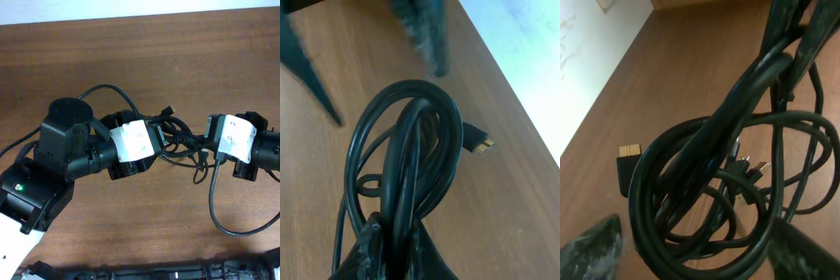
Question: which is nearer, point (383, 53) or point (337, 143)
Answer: point (337, 143)

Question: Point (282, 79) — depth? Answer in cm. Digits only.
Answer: 48.7

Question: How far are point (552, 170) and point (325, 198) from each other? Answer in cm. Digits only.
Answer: 52.1

